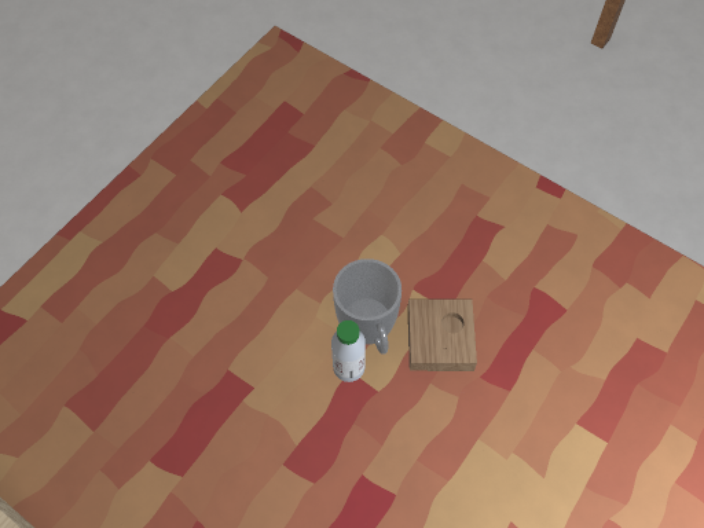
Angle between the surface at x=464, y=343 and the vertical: 90°
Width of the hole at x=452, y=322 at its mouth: 3.3 cm
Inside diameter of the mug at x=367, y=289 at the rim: 8.6 cm
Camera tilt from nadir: 28°
